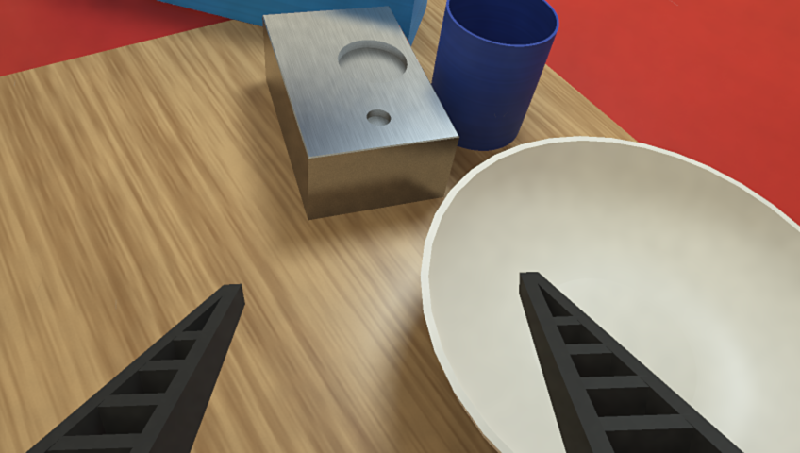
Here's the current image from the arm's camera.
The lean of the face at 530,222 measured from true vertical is 53°.
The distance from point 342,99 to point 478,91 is 2.8 inches.
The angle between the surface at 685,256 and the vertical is 53°.
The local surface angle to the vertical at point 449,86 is 1°.
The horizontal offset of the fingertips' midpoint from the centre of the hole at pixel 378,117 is 5.0 inches.
